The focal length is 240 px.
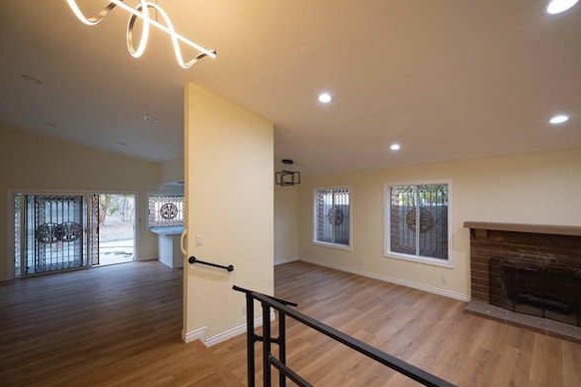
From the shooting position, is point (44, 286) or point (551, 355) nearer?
point (551, 355)

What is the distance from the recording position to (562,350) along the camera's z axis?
8.26 feet

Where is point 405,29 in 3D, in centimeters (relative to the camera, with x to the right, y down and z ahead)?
(80, -113, 164)

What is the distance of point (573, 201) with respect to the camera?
10.2 feet

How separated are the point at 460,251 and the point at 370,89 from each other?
3339 millimetres

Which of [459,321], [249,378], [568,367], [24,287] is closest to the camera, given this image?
[249,378]

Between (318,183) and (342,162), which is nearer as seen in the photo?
(342,162)

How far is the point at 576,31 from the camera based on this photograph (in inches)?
58.5

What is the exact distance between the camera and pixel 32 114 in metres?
4.16

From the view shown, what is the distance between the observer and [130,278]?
515cm

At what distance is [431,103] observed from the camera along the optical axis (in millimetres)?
2468

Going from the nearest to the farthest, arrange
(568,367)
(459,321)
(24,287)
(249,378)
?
(249,378) < (568,367) < (459,321) < (24,287)

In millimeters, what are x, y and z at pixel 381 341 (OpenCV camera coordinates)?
(1094, 1764, 2793)

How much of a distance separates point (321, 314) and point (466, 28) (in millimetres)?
3574

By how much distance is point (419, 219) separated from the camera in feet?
15.0

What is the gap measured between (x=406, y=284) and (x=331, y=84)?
4.07 metres

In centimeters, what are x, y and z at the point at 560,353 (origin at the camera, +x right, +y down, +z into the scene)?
(295, 175, 247)

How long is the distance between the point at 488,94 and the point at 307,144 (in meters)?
2.47

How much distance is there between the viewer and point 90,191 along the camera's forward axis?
238 inches

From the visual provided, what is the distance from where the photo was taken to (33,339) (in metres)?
2.87

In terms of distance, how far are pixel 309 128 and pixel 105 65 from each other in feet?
7.65

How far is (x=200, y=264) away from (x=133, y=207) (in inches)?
213

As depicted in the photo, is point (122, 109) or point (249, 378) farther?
point (122, 109)
